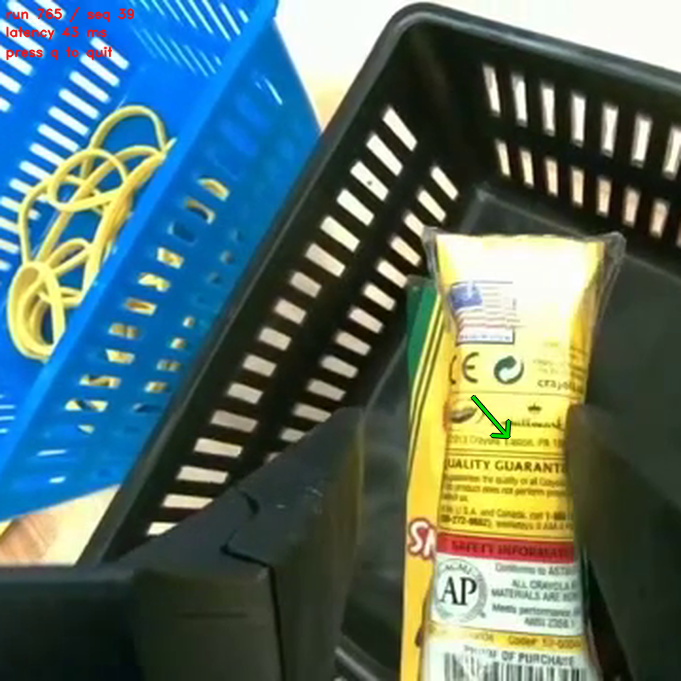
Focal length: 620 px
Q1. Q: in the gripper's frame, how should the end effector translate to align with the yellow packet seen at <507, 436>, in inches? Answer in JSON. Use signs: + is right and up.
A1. {"right_in": 0.2, "up_in": 0.0}

